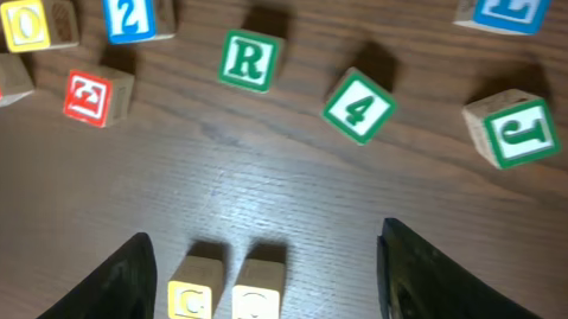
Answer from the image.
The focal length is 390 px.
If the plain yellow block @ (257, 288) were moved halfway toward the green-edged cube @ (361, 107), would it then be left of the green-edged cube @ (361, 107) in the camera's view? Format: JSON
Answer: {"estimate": "yes"}
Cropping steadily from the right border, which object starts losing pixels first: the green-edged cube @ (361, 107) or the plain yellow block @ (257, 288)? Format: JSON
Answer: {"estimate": "the green-edged cube"}
